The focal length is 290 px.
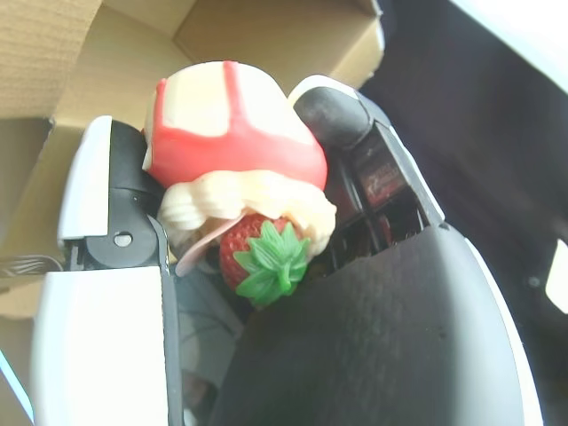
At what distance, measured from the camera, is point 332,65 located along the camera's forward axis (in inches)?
9.62

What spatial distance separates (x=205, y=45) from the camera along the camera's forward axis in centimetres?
28.1

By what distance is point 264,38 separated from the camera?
260mm

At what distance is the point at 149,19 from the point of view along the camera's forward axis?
0.266m

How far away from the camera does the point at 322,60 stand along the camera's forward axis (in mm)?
246

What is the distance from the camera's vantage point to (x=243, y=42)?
0.267 m

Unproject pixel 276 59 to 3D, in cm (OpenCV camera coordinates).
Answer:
(-2.4, -14.9, 25.9)

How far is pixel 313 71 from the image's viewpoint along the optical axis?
250mm

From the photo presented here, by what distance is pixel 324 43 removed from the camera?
0.243m

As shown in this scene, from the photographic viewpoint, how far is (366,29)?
0.760ft
